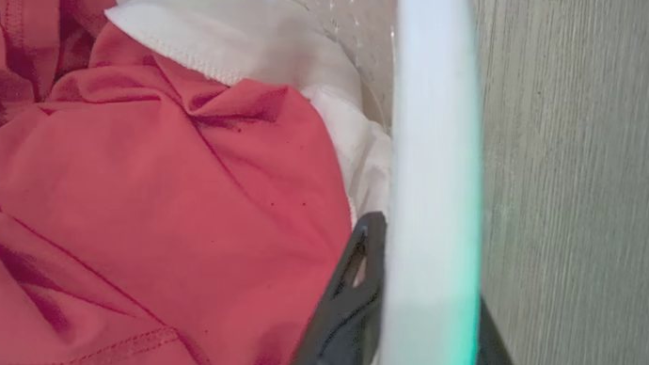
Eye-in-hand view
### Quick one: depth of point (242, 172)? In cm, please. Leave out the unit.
20

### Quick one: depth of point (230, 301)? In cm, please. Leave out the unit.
20

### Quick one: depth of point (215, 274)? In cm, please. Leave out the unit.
20

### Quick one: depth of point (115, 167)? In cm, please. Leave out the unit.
20

